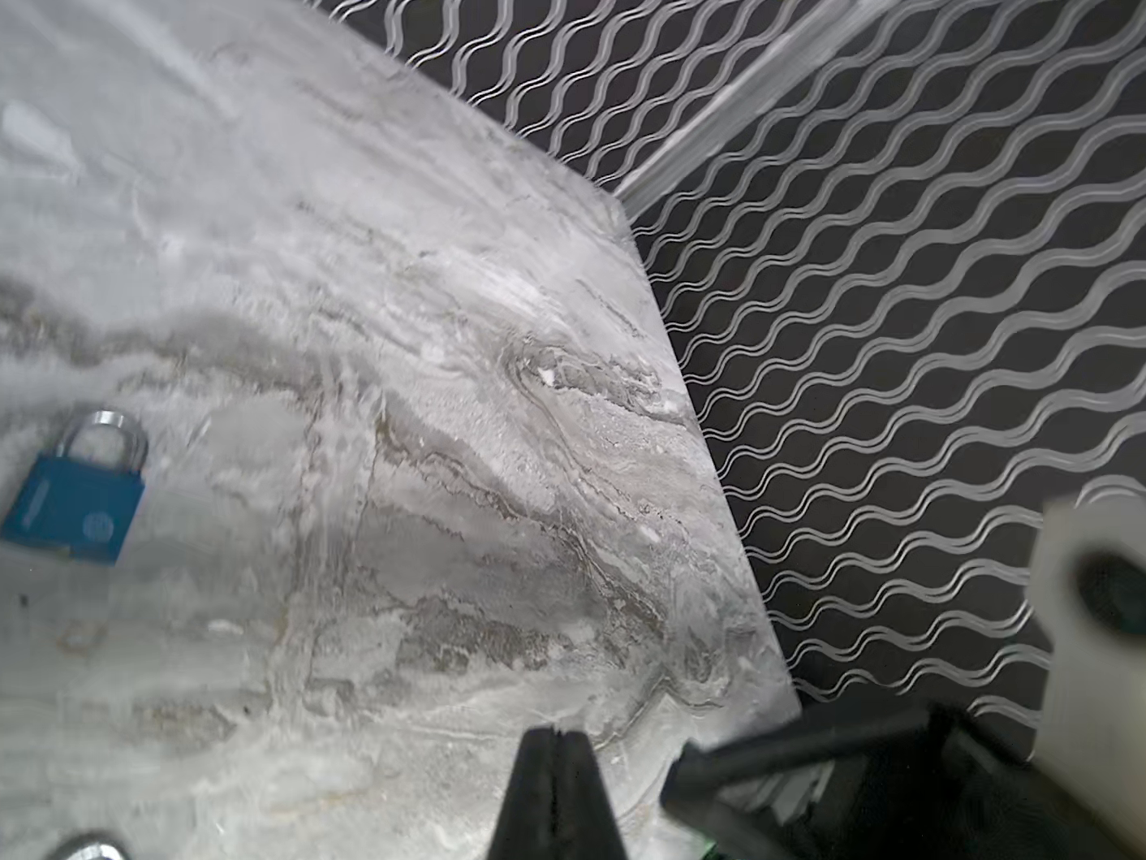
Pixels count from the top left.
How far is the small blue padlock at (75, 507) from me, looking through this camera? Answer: 21.9 centimetres.
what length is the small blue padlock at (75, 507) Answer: 6.6 centimetres.
